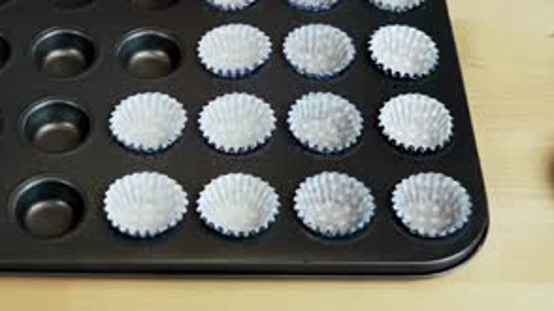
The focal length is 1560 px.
Let me know the depth of the empty muffin cup cavity at (48,208). Answer in a sentence.
Answer: The estimated depth of the empty muffin cup cavity at (48,208) from the camera is 107.8 centimetres.
What's the depth of the spot at (93,221) in this frame? Tell me briefly.
Answer: The depth of the spot at (93,221) is 103.9 centimetres.
What depth does the camera see the black muffin tin at? Answer in a sentence.
Answer: The camera is separated from the black muffin tin by 114.3 centimetres.
In this picture, how far from the camera is the white paper cupcake liner at (146,204)? Answer in a sentence.
Answer: Looking through the camera, the white paper cupcake liner at (146,204) is about 106.0 centimetres away.
What is the depth value of the spot at (300,38)? Answer in a sentence.
Answer: The camera is separated from the spot at (300,38) by 114.9 centimetres.
How far from the black muffin tin at (114,48) is the empty muffin cup cavity at (48,208)? Answer in a sentence.
Answer: The black muffin tin at (114,48) lies at a distance from the empty muffin cup cavity at (48,208) of about 13.7 centimetres.
